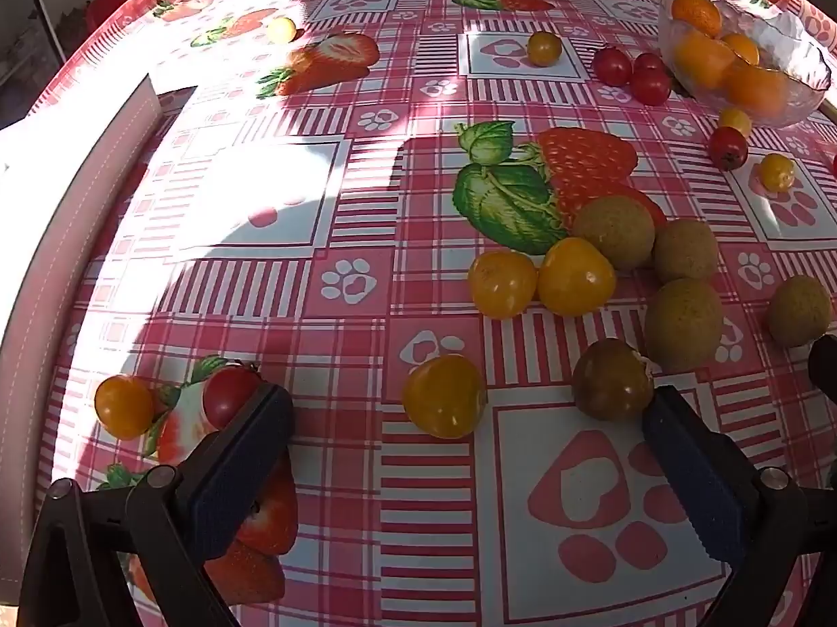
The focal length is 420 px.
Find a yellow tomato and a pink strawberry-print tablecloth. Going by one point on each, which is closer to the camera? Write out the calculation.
Yellow tomato: at (442, 396), depth ≈ 9.8 cm
Pink strawberry-print tablecloth: at (354, 185), depth ≈ 16.3 cm
Depths: 9.8 < 16.3
Answer: yellow tomato
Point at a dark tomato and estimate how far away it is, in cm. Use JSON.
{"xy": [611, 379], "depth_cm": 9.9}
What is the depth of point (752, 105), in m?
0.177
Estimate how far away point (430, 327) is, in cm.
12.6
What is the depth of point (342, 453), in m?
0.103
